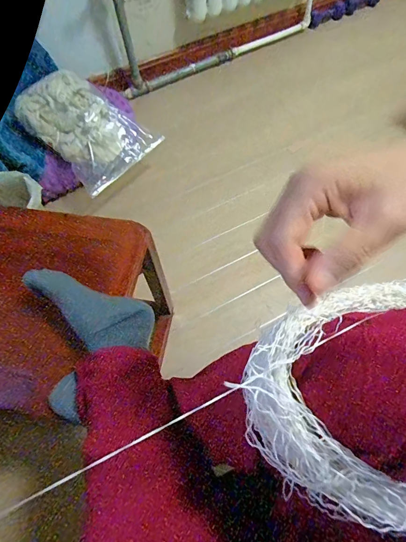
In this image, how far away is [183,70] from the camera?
1.551 meters

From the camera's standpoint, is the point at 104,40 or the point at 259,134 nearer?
the point at 104,40

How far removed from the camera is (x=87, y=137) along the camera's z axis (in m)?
1.084

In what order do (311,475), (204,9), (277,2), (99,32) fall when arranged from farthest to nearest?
(277,2), (204,9), (99,32), (311,475)

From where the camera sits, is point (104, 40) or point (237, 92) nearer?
point (104, 40)

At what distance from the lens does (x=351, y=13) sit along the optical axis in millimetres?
1853

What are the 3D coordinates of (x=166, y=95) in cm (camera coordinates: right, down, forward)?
(-17.4, -83.9, 161.5)

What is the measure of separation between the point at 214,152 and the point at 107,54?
762mm

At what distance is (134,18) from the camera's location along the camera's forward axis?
1296 millimetres

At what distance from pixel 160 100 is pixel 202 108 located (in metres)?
0.234

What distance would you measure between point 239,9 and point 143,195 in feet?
3.402

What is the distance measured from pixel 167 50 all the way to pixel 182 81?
16.4cm

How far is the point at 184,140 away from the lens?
1.804m

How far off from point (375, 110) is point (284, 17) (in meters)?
0.706

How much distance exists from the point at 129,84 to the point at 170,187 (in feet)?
2.033

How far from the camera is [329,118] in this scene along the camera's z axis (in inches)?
83.13

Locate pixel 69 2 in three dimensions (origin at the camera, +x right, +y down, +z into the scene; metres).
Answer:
(-0.468, -0.943, 1.186)

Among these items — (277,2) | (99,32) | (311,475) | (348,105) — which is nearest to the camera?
(311,475)

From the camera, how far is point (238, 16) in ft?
5.046

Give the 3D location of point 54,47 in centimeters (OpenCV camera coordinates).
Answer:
(-57.8, -86.4, 130.8)

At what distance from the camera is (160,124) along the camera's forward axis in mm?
1697

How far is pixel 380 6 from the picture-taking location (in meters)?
1.826

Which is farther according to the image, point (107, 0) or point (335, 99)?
point (335, 99)
